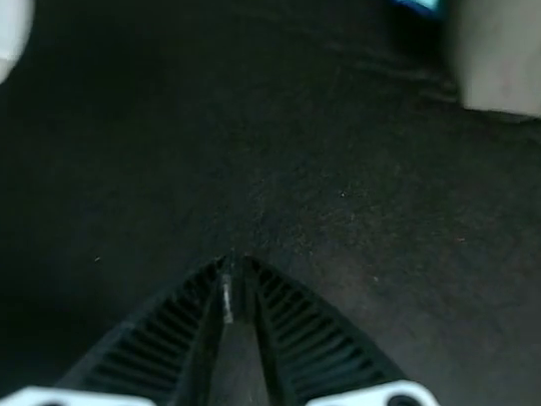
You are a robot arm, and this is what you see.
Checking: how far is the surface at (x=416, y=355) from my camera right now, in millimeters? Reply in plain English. Relative to the camera, the surface at (x=416, y=355) sits at a depth of 244 mm.
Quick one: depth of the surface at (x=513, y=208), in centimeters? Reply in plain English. From the viewpoint of this photo, the surface at (x=513, y=208) is 24.5 cm away.
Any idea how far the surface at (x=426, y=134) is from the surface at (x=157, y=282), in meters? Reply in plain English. The real-world distance between the surface at (x=426, y=134) and the surface at (x=157, y=282) is approximately 0.156 m.
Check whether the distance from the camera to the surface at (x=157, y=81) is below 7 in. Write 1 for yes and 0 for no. 0
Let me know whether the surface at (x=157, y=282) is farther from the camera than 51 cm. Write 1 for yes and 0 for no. 0
